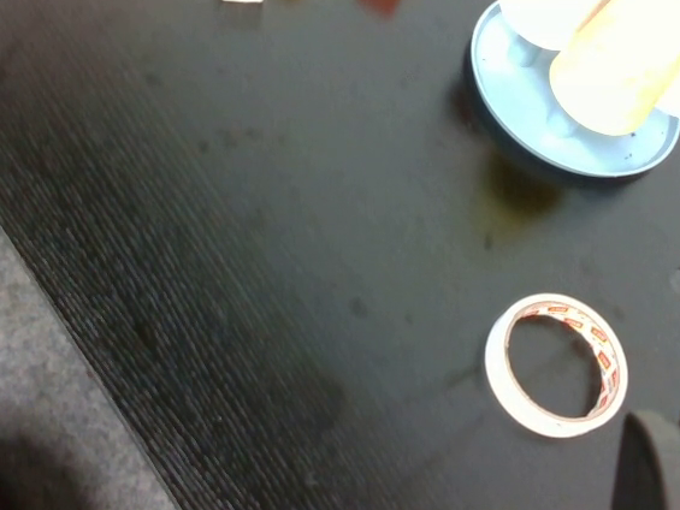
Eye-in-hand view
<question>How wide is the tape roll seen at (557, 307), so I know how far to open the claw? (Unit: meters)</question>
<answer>Looks like 0.091 meters.</answer>
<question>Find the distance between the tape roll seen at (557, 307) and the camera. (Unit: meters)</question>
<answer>I'd estimate 0.488 meters.</answer>
